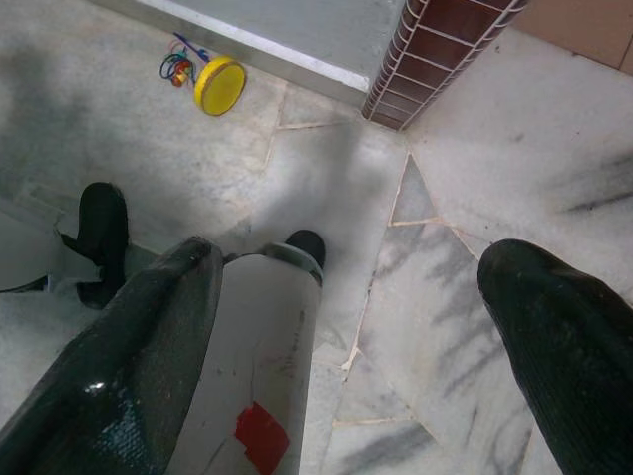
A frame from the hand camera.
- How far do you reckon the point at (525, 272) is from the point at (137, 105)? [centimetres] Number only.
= 65.0
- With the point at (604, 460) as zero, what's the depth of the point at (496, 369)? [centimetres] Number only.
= 56.4
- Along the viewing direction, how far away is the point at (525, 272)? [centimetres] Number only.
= 8.2
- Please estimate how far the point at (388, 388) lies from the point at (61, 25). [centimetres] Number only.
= 74.4
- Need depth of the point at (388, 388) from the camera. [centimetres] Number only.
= 63.1
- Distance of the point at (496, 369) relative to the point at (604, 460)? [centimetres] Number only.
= 63.4
